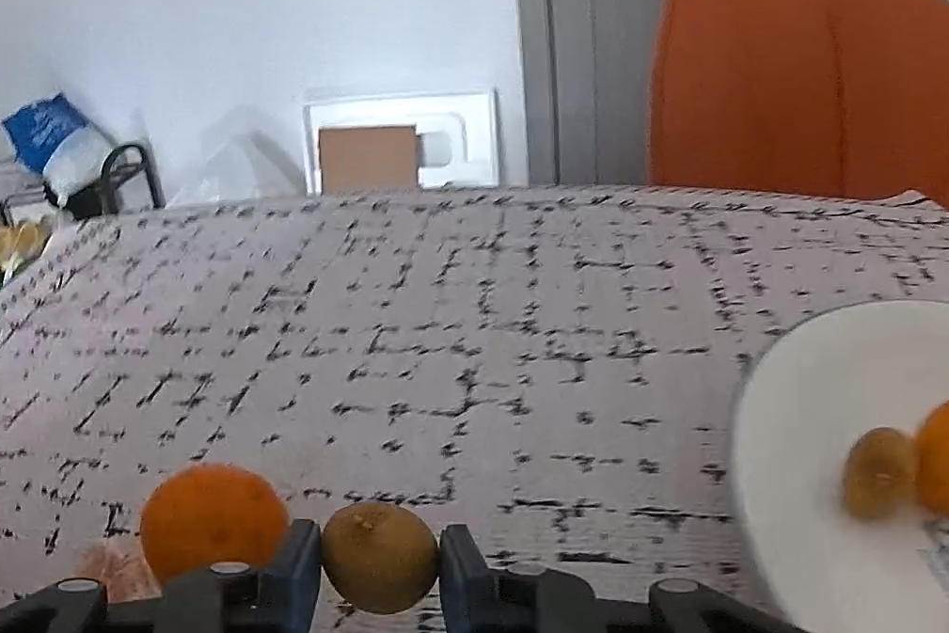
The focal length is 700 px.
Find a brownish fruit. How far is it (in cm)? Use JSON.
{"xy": [377, 549], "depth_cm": 12.1}
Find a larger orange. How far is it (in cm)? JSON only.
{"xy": [205, 515], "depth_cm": 18.7}
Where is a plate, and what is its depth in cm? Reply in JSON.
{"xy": [900, 593], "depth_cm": 15.7}
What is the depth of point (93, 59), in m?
1.690
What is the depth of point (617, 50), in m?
1.423
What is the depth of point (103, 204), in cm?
180.3
